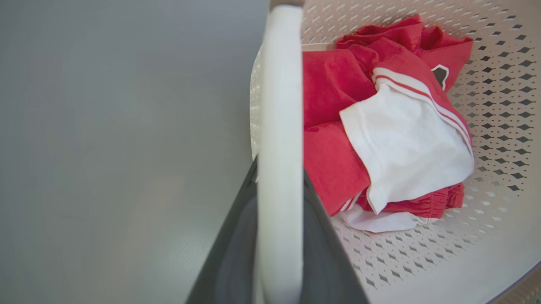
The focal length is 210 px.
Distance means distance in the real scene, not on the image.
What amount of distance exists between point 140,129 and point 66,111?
131 millimetres

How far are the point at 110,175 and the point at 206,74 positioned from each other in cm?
15.9

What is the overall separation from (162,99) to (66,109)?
0.15 meters

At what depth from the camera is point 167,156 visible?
231mm

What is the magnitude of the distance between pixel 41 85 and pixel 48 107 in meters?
0.03

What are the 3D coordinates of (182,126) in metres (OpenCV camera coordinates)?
(-0.096, -0.022, 0.229)

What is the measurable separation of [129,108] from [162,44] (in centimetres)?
8.2

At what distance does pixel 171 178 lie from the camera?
231mm

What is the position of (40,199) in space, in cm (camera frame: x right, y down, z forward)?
(-27.1, 6.5, 22.9)

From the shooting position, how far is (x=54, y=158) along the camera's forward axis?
0.25m

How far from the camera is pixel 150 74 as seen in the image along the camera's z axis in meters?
0.23

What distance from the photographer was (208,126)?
22.9cm

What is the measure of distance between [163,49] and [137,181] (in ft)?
0.50

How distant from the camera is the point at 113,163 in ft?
0.76

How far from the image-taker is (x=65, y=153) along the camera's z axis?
0.826ft

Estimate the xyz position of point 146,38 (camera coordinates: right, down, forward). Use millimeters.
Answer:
(-138, -121, 228)

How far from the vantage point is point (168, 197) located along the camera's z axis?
23.2cm

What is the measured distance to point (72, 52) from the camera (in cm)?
26.6
